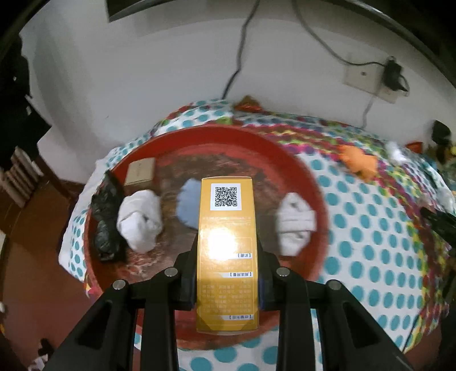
Would the yellow box at pixel (227, 269) make it through a 70 mm-wide passage? yes
Find the distance between the small tan box at pixel (140, 174) and the camera. Use mm. Reply in plain English. It's 224 mm away.
What's the z-distance of the yellow box at pixel (227, 269) from the camera, in mm? Reply in plain English. Looks like 84 mm.
